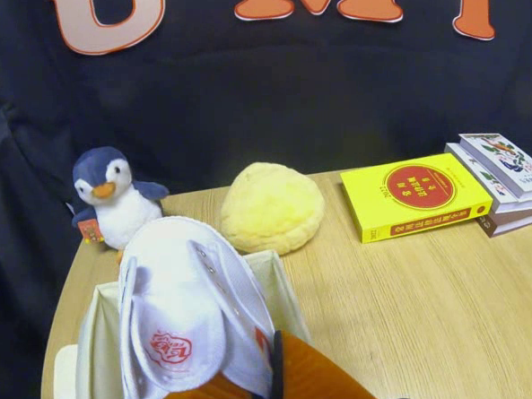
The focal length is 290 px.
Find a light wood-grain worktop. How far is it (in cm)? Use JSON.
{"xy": [473, 328], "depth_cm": 31.4}
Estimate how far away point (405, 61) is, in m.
0.520
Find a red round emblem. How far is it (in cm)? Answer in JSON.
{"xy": [414, 195], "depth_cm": 47.8}
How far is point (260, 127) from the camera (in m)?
0.645
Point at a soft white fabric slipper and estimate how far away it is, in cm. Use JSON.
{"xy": [190, 310], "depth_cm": 12.7}
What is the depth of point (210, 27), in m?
0.469
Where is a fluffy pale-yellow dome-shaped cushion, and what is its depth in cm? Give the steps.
Position in the image: (271, 219)
Endpoints: (227, 192), (315, 234)
Size in pixels = √((315 - 227)² + (234 - 192)²) = 98 px
Physical size ≈ 15.3 cm
Distance = focal length × physical size / size in pixels = 290 × 15.3 / 98 = 45.3 cm
